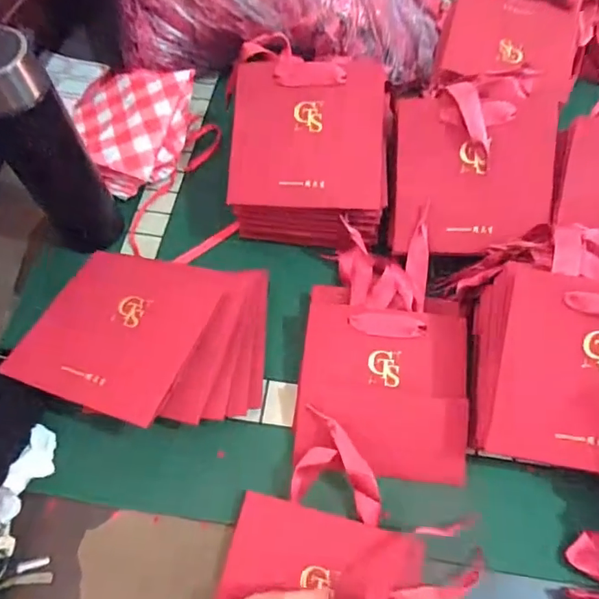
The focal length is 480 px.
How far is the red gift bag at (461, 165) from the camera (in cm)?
44.2
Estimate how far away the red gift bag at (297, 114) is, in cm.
45.1
